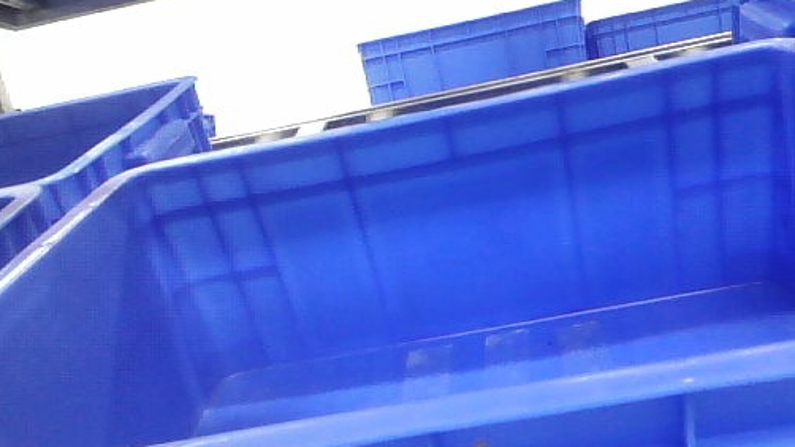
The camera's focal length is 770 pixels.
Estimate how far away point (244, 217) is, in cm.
49.3
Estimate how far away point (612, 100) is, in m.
0.46
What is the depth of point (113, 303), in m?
0.43
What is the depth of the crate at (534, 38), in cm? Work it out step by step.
Real size: about 38.3 cm
Edge pixels: (365, 74), (584, 28)
Size in the image = sqrt((584 - 365)^2 + (74 - 28)^2) = 224 px
Depth = focal length * real size / size in the image = 770 * 38.3 / 224 = 131.7 cm
